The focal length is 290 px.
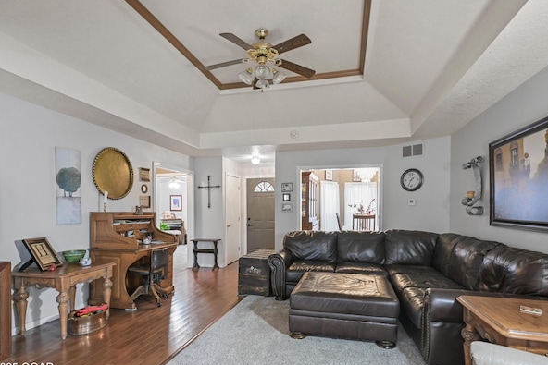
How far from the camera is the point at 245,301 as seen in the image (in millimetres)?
3831

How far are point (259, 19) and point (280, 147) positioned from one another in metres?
2.75

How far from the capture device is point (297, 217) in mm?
5677

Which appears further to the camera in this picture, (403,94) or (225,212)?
(225,212)

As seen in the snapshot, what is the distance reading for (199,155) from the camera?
6.15 m

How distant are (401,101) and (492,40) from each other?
209cm

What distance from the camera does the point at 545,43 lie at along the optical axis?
1.97 m

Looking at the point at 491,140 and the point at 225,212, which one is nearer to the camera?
the point at 491,140

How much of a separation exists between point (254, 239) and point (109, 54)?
5440 millimetres

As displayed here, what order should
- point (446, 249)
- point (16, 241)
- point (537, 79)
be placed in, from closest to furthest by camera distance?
point (537, 79) < point (16, 241) < point (446, 249)

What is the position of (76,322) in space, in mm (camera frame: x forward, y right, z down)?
(2922, -1961, 1401)

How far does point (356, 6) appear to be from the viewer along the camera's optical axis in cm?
257

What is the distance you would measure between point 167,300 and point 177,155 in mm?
2795

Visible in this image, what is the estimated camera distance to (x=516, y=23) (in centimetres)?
177

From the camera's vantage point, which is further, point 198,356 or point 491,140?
point 491,140

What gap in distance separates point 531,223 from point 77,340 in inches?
168

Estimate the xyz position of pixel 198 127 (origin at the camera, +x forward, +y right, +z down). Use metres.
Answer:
(5.19, -1.32, -0.97)

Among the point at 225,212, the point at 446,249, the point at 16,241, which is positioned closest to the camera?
the point at 16,241

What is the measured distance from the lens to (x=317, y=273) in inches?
134

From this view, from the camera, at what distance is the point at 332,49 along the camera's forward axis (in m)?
3.29

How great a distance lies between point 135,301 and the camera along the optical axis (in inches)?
154

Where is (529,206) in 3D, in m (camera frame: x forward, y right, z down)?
(2.46, 2.20, 0.21)

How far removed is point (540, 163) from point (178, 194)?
34.9ft
